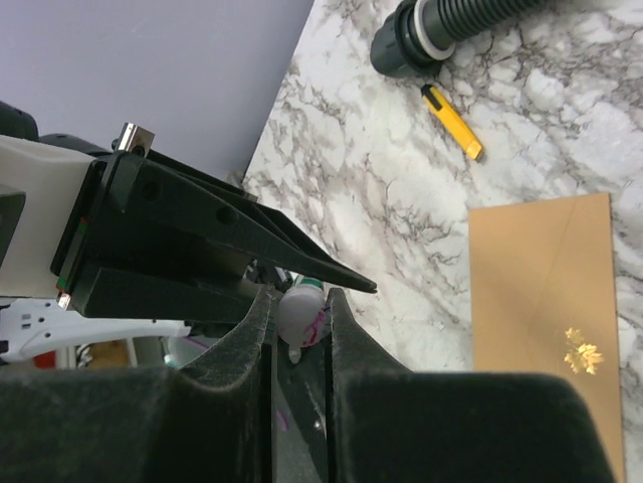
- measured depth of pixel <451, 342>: 37.6 cm
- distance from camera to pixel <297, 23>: 62.1 cm
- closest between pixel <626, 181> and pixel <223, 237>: Pixel <223, 237>
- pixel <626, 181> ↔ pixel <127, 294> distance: 31.3 cm
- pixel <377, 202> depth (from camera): 46.1 cm
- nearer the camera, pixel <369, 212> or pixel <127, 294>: Pixel <127, 294>
